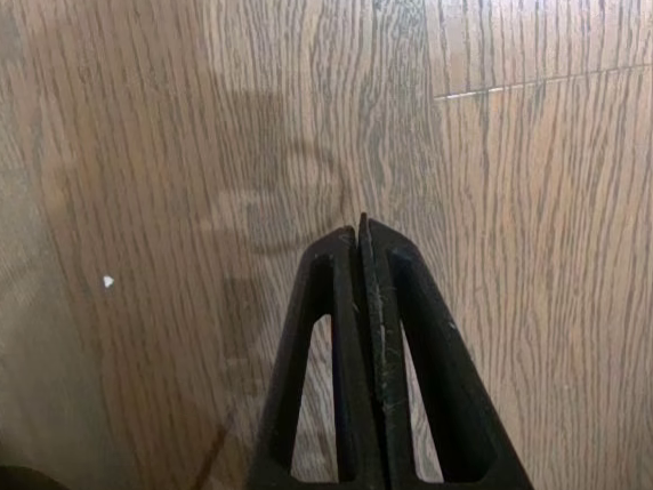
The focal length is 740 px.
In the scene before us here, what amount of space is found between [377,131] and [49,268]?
228 millimetres

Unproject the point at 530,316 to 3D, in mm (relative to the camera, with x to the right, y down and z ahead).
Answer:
(132, 47, 487)

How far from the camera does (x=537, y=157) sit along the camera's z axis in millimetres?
449

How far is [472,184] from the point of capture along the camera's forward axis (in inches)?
17.87

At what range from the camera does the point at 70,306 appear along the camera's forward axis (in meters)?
0.48

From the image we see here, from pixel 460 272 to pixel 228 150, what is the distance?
0.17 m

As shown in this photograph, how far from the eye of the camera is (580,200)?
0.46m

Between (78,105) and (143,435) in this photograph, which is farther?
(143,435)

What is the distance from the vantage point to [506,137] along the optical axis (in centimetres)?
44.4

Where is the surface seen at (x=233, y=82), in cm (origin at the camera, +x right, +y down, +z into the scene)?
(-5.6, -9.5, 43.0)

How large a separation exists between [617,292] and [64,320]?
366 mm

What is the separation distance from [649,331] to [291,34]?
0.997 ft

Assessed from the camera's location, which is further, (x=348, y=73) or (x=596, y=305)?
(x=596, y=305)

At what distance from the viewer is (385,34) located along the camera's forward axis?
0.42 m

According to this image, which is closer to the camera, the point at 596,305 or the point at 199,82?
the point at 199,82

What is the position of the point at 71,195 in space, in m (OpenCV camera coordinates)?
(-0.162, -0.031, 0.453)

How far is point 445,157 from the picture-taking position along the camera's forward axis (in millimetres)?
447

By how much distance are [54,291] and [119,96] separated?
13.9cm

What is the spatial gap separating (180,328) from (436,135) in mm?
207

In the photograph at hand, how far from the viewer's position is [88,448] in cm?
51.9

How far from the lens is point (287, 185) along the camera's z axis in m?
0.45
